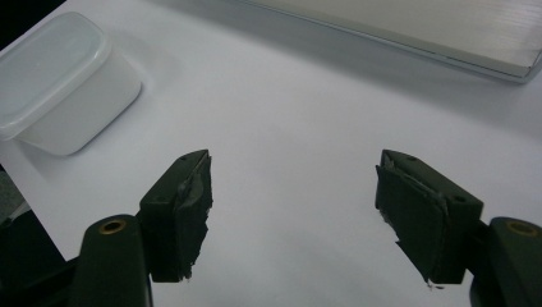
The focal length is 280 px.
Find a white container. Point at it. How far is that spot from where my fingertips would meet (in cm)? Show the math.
Where the fingertips would meet: pixel (292, 169), depth ≈ 11.2 cm
White container: pixel (70, 83), depth ≈ 23.5 cm
Forward = object depth − fingertip depth = 23.5 − 11.2 = 12.3 cm
Right of the fingertips ≈ -17.9 cm
Down from the fingertips ≈ -6.6 cm
Distance = √(forward² + right² + down²) = √(12.3² + (-17.9)² + (-6.6)²) = 22.7 cm
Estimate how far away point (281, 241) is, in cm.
19.3
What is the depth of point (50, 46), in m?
0.259
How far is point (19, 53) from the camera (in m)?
0.266
